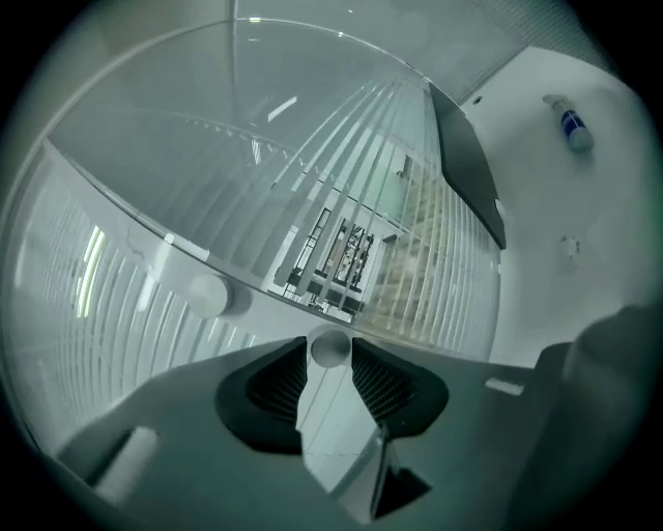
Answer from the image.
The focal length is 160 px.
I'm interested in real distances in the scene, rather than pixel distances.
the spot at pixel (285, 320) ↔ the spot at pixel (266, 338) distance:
2cm
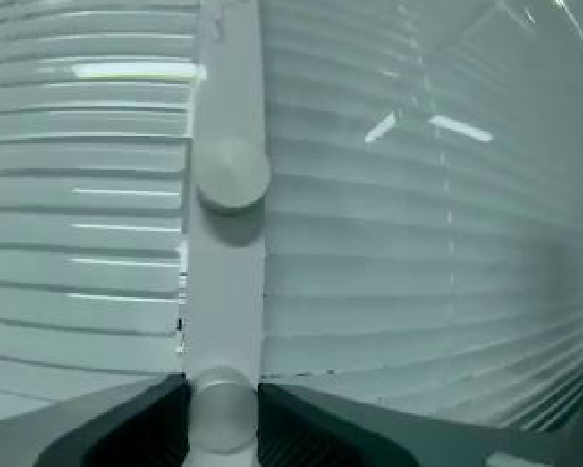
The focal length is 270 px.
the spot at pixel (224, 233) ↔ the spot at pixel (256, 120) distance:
6cm
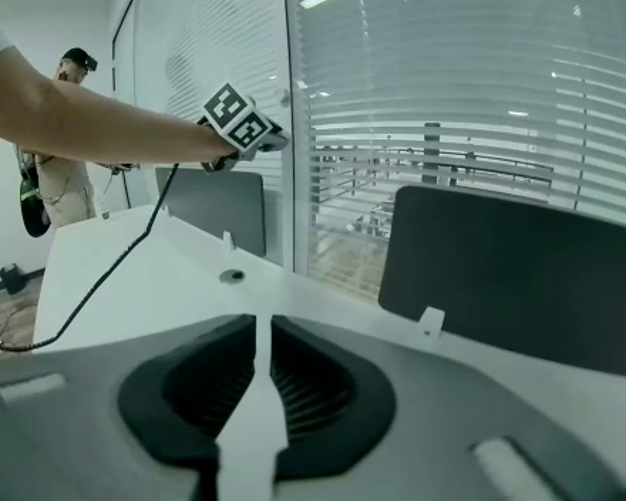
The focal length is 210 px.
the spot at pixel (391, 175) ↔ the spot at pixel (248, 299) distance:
35cm
